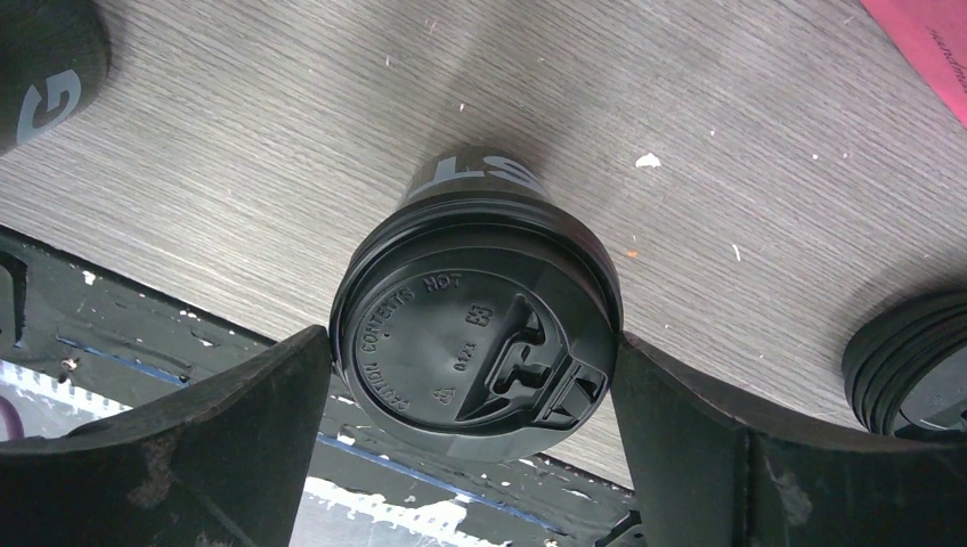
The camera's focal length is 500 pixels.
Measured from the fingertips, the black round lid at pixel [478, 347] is 1.4 centimetres away.
